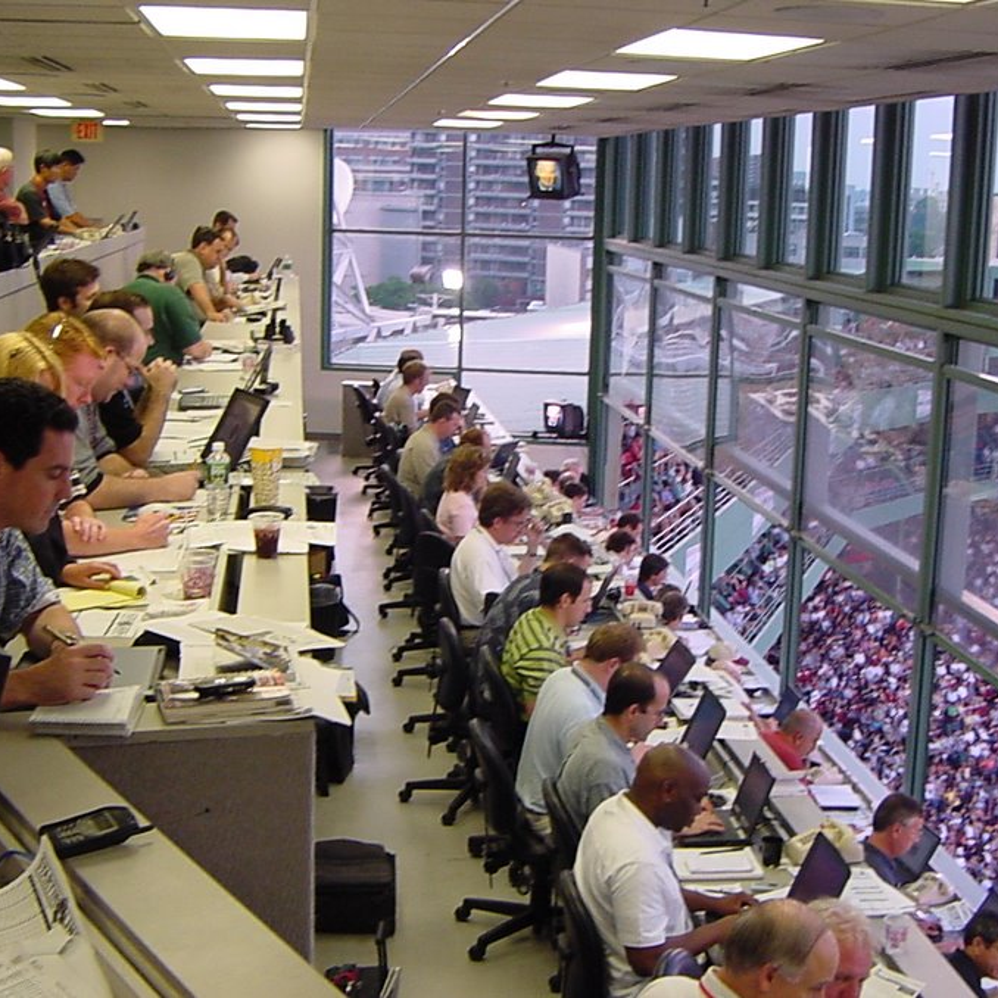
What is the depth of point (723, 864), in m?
5.12
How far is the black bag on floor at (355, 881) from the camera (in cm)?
593.4
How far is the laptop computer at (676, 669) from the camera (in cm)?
677.3
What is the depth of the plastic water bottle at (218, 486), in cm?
524.6
